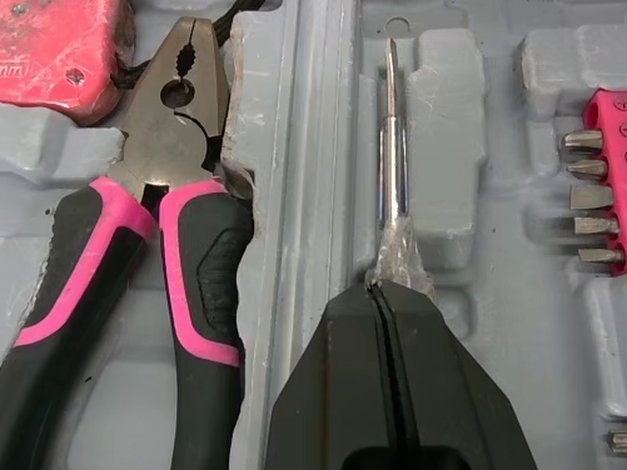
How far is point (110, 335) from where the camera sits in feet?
0.385

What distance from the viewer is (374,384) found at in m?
0.064

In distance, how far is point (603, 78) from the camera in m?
0.116

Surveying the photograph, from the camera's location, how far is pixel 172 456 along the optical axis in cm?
10.4

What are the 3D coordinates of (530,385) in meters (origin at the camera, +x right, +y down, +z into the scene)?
(0.046, 0.032, 0.100)

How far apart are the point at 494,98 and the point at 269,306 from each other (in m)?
0.083

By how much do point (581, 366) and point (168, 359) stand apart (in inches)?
3.61

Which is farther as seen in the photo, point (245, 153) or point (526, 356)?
point (245, 153)

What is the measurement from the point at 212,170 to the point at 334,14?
5.4 cm

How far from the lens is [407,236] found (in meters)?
0.106

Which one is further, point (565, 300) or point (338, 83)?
point (338, 83)

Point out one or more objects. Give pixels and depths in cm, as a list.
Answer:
- pliers (175, 208): 11.6 cm
- thin screwdriver (396, 133): 12.1 cm

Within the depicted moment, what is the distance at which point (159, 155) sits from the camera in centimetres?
12.6

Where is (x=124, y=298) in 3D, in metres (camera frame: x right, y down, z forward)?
(-0.047, 0.016, 0.122)

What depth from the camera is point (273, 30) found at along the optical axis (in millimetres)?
139

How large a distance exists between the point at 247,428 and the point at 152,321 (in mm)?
38

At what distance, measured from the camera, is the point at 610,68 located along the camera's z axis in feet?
0.385

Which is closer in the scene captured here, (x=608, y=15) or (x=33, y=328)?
(x=33, y=328)
